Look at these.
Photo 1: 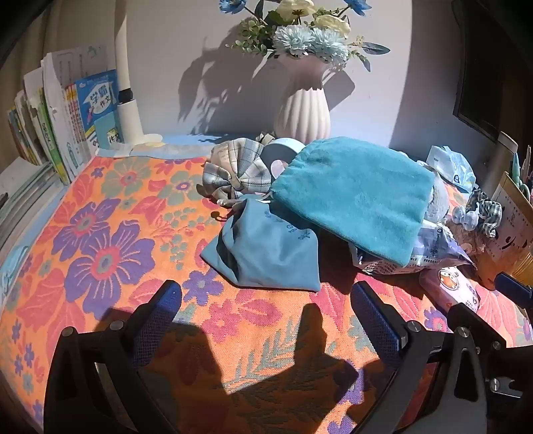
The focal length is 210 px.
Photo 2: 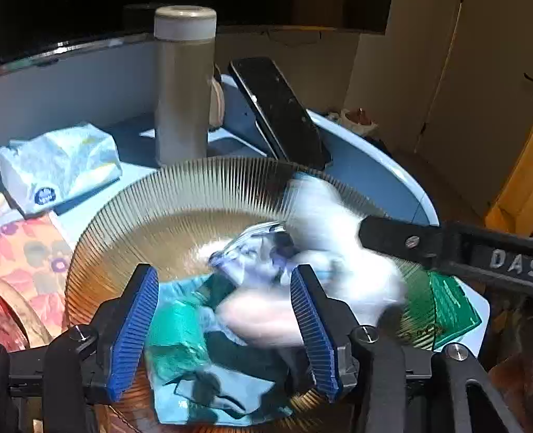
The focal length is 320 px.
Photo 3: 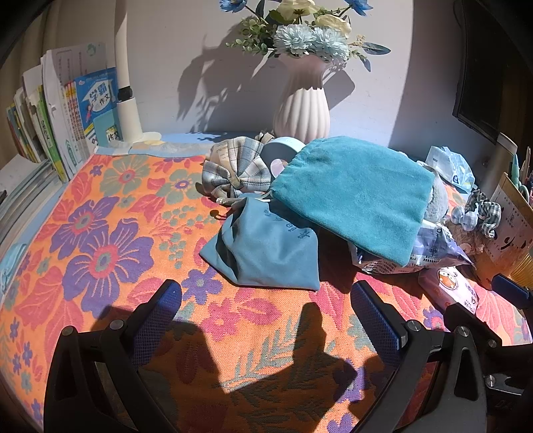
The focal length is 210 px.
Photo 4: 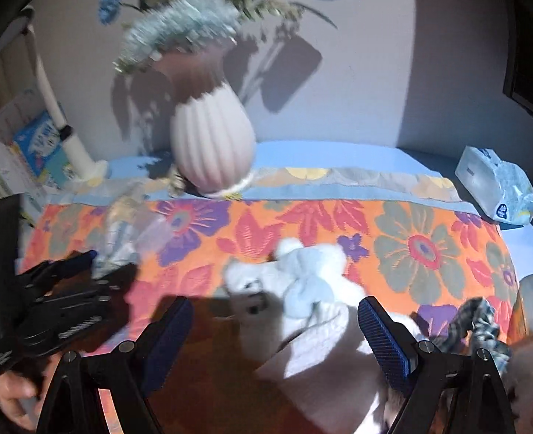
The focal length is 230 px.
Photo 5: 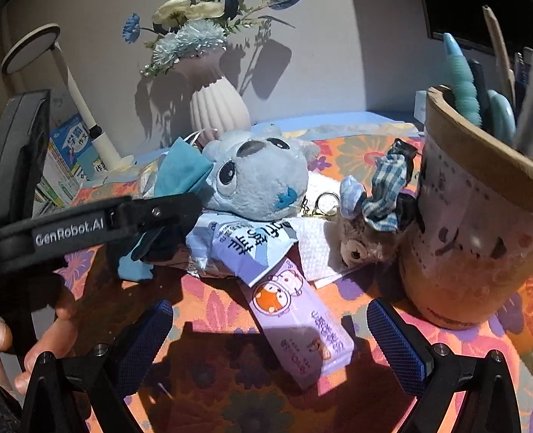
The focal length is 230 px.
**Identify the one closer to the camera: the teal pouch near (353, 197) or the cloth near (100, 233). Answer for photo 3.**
The teal pouch

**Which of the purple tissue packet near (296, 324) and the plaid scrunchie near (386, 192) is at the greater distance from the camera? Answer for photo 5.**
The purple tissue packet

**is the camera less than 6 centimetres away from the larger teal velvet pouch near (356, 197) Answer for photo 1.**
No

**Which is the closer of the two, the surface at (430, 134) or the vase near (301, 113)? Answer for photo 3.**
The vase near (301, 113)

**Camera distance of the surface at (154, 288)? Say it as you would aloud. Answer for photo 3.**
Fourteen centimetres

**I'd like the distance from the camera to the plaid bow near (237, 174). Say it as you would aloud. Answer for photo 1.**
Twenty-two centimetres

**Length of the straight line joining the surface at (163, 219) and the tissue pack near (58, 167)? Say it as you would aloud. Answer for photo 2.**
Fourteen centimetres

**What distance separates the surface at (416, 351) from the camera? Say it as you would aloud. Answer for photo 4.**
Six centimetres

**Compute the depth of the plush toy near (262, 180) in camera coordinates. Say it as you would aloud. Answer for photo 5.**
Fifteen centimetres

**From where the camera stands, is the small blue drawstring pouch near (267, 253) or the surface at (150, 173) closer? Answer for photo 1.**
The small blue drawstring pouch near (267, 253)

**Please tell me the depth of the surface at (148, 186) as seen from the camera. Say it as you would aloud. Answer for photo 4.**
Thirty-one centimetres

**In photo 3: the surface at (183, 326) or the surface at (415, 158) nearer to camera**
The surface at (183, 326)

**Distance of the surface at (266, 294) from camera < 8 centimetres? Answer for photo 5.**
No

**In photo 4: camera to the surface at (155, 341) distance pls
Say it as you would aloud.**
Seven centimetres

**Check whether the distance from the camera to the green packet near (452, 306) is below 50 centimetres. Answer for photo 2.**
Yes

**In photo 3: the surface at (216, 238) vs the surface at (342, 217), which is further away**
The surface at (216, 238)

